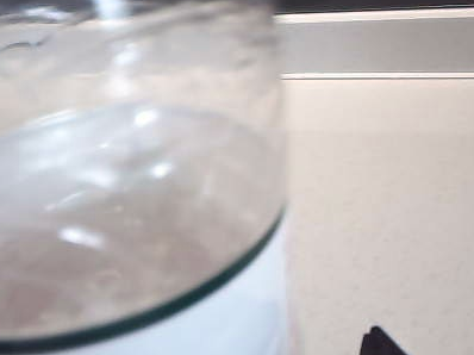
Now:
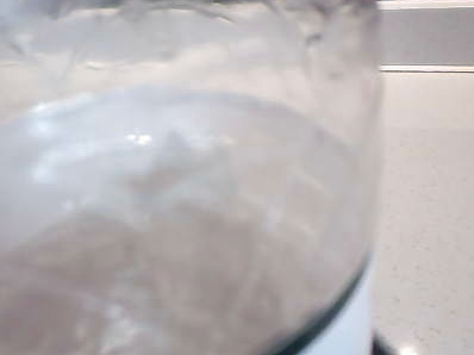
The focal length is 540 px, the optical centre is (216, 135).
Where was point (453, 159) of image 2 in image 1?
[401, 156]
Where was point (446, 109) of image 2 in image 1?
[398, 111]
